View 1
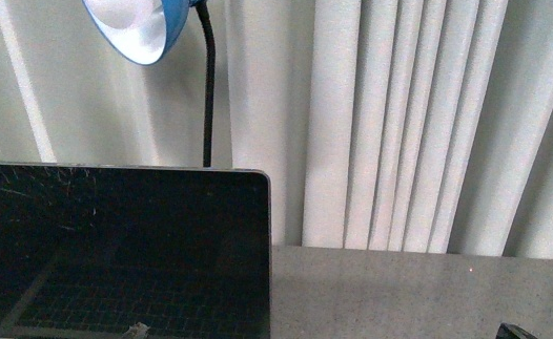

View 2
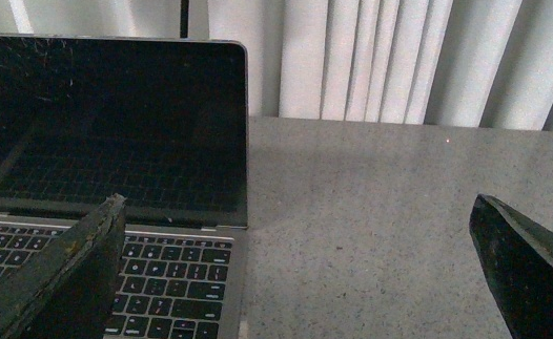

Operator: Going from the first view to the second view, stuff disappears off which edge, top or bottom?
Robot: top
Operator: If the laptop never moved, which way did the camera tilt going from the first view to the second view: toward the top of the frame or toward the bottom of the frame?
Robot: toward the bottom of the frame
